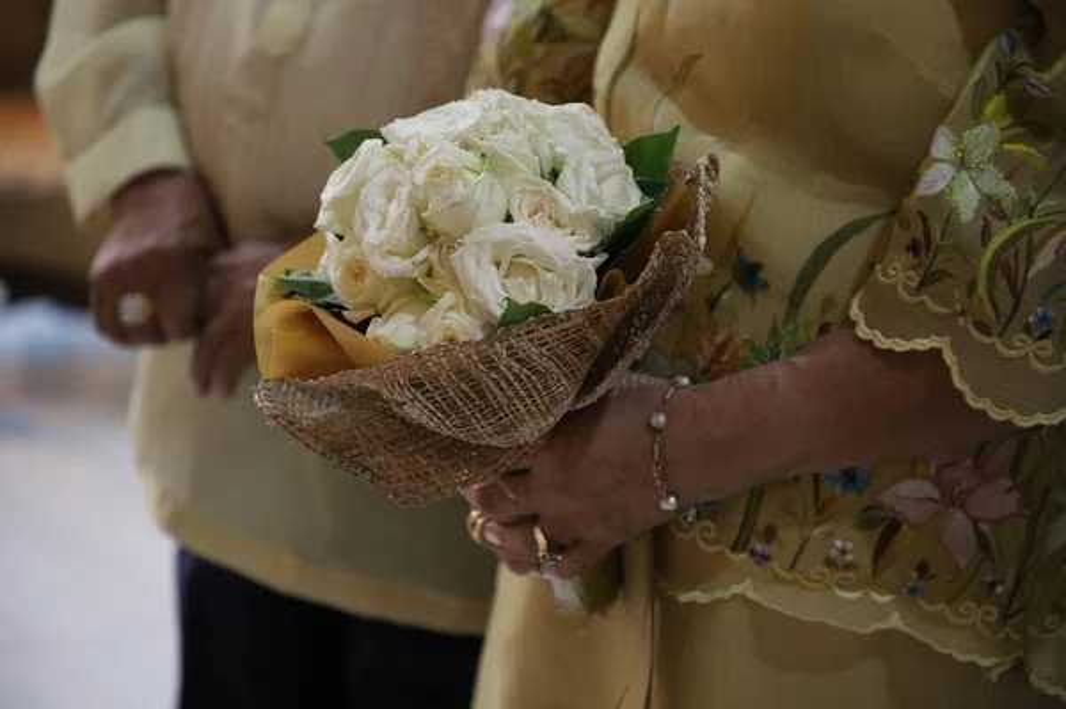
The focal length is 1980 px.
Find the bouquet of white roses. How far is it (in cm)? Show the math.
Position in the image: (469, 290)
Opposite edges: (288, 429), (676, 134)
Size in the image = sqrt((676 - 288)^2 + (429 - 134)^2) = 487 px
Actual size ≈ 22.5 cm
Distance = focal length * actual size / size in the image = 1980 * 22.5 / 487 = 91.5 cm
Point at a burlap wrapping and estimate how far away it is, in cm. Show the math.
Position in the image: (487, 384)
Opposite edges: (327, 459), (693, 274)
Size in the image = sqrt((693 - 327)^2 + (459 - 274)^2) = 410 px
Actual size ≈ 18.9 cm
Distance = focal length * actual size / size in the image = 1980 * 18.9 / 410 = 91.3 cm
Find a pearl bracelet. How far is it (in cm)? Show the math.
Position in the image: (658, 446)
Opposite edges: (661, 509), (676, 377)
Size in the image = sqrt((676 - 661)^2 + (509 - 377)^2) = 133 px
Actual size ≈ 6.6 cm
Distance = focal length * actual size / size in the image = 1980 * 6.6 / 133 = 98.3 cm
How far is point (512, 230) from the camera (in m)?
0.893
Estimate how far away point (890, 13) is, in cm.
96.9
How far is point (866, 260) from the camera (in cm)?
99.7
